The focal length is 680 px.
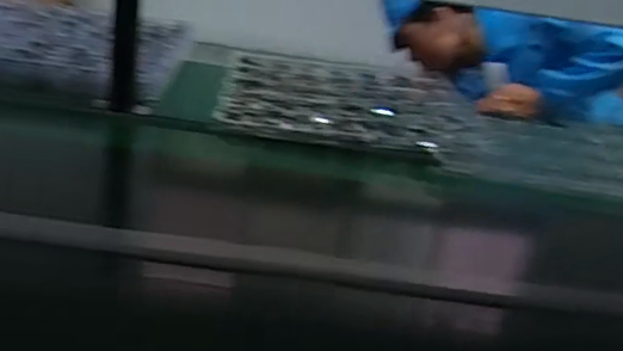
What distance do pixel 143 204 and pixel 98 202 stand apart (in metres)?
0.160

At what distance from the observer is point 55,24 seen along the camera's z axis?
1552 millimetres

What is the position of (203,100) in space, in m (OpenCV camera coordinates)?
(-0.208, -0.144, 1.294)

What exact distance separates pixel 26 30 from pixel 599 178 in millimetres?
1212

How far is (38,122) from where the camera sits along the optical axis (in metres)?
1.274

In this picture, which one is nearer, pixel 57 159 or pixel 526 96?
pixel 57 159

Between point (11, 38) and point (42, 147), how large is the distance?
1.002 ft

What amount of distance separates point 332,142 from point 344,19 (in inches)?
18.70

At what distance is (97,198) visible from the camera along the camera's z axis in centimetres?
131.0

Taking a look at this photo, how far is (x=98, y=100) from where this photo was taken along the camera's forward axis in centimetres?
124.6

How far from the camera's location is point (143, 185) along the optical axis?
141.3cm

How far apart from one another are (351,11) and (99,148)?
690 millimetres

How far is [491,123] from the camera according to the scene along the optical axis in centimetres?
136.5

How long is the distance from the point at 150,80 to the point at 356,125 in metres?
0.395

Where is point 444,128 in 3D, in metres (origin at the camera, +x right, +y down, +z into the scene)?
(0.258, -0.092, 1.332)

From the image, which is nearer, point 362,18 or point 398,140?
point 398,140

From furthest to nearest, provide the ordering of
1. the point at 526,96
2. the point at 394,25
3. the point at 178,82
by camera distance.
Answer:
the point at 394,25
the point at 526,96
the point at 178,82

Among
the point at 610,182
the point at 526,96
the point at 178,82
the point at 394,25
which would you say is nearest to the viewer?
the point at 610,182

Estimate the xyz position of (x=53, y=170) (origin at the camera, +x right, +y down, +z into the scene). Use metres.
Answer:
(-0.499, -0.010, 1.285)

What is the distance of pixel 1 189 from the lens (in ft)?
4.240

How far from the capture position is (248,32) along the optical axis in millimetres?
1639

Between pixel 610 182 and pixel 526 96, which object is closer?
pixel 610 182

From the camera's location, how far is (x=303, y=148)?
129.2 centimetres
